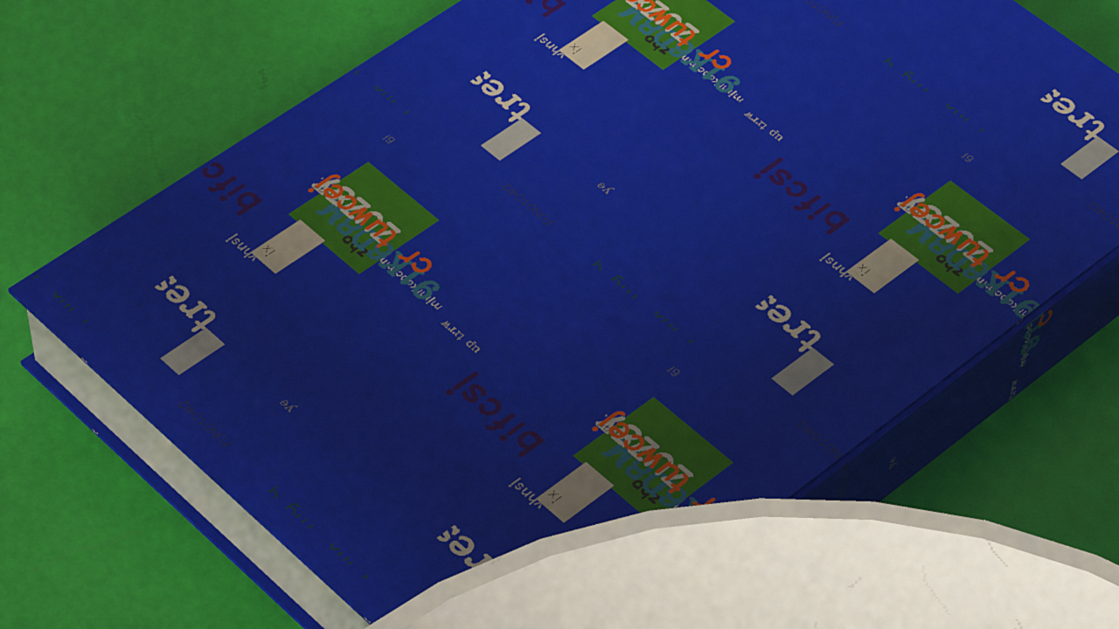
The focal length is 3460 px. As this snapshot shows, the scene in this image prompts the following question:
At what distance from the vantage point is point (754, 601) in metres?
0.46

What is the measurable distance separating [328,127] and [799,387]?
0.10 meters

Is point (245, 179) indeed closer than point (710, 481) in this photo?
No

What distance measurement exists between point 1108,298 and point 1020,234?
2.0 cm

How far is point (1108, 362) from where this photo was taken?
591 mm

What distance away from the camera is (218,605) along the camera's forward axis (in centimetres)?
55.6

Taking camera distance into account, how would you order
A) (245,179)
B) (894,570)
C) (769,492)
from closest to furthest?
1. (894,570)
2. (769,492)
3. (245,179)

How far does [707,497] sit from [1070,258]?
80 millimetres

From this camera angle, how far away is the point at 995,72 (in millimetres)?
608

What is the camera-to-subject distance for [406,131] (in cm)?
59.7

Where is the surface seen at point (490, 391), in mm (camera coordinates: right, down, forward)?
(-11, 13, 560)

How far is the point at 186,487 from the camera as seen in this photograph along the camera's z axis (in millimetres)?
565

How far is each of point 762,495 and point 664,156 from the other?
74mm

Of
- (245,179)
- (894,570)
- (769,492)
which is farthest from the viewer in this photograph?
(245,179)

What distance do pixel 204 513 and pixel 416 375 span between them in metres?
0.04

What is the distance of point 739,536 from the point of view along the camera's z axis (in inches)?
17.80

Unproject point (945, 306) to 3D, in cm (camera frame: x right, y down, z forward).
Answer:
(6.4, -0.1, 57.3)

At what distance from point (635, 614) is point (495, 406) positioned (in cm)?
10.2

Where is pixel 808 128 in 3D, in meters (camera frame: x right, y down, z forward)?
(0.043, -0.032, 0.599)

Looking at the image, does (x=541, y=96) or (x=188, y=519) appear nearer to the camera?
(x=188, y=519)

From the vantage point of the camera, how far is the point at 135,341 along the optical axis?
56.6cm

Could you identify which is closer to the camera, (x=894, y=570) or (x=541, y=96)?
(x=894, y=570)

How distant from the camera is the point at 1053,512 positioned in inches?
22.44
